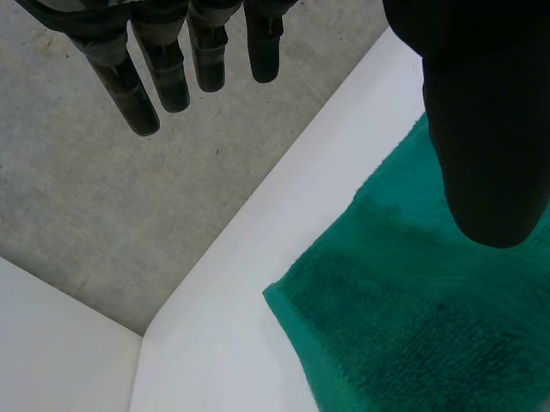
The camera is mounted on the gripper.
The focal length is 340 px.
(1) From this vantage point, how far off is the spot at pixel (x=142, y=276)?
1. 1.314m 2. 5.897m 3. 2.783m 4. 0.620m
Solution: 4. 0.620m
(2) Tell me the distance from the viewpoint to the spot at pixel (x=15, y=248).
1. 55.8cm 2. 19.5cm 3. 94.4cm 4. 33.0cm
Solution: 1. 55.8cm
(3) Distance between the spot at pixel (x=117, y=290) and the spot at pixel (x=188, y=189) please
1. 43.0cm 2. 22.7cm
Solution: 2. 22.7cm
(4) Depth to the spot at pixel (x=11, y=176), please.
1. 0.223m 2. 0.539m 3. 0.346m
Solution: 2. 0.539m
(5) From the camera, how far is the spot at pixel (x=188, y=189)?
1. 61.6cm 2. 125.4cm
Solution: 1. 61.6cm
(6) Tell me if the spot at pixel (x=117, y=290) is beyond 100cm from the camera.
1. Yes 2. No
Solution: 2. No
